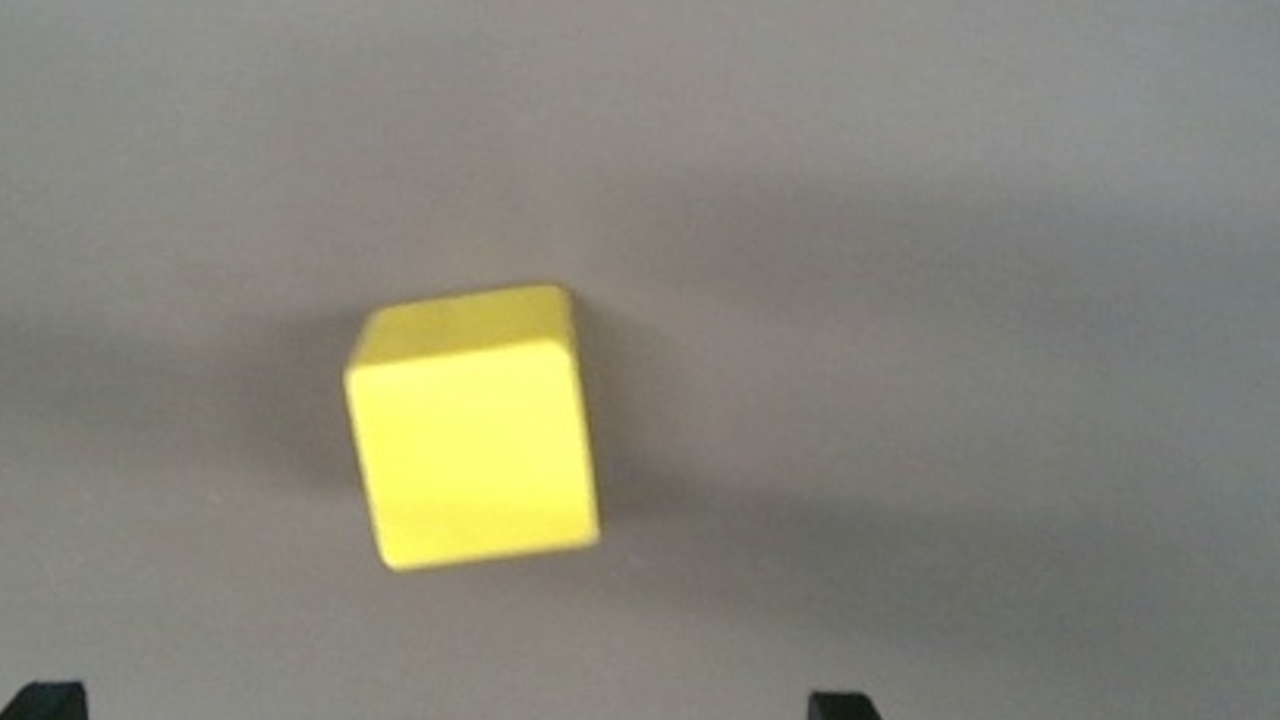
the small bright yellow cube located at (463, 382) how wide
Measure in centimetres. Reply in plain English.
To fit around the small bright yellow cube located at (463, 382), the fingers should spread 5.1 centimetres.

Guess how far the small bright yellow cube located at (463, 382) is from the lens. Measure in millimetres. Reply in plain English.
The z-distance from the camera to the small bright yellow cube located at (463, 382) is 266 millimetres.

